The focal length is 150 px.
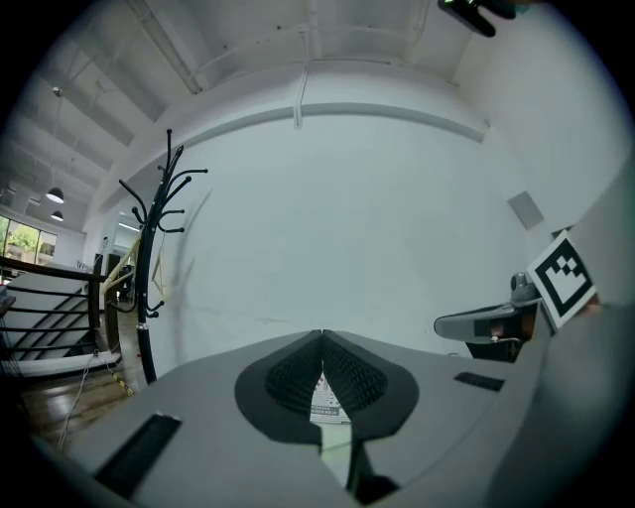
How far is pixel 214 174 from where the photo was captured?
685mm

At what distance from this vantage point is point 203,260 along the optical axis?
583 millimetres

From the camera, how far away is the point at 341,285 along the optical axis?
0.510m

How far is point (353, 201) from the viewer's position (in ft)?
1.862

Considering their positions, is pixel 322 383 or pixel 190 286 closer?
pixel 322 383

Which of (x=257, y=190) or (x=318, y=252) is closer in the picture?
(x=318, y=252)

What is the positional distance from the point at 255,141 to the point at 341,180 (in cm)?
58.4

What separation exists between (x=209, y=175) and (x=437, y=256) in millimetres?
1199

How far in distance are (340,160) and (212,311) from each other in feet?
2.855

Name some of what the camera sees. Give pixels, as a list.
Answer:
- black coat stand (146, 260)

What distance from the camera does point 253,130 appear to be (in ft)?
2.391

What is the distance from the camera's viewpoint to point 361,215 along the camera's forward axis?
1.816 ft

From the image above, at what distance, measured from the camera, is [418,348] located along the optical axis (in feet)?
1.411

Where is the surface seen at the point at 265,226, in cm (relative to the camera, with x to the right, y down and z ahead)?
(-22.1, -11.6, 58.2)

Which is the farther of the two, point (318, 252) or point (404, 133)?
point (404, 133)

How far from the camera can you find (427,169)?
57.1cm

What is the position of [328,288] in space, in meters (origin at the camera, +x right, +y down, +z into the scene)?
(0.031, 0.114, 0.512)

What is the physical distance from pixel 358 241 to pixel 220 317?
24.72 inches
